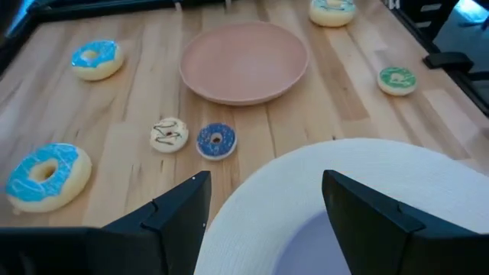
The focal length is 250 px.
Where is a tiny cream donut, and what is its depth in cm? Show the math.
Location: (331, 12)
Edge pixels: (309, 13), (354, 13)
Span in the image = 354 − 309 = 45 px
True span ≈ 7.6 cm
Distance from the camera = focal length × true span / span in the image = 250 × 7.6 / 45 = 42.2 cm
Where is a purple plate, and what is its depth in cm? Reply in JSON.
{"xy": [311, 257], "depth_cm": 21.9}
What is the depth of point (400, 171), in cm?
27.0
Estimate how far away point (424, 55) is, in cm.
38.2
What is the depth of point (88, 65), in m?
0.385
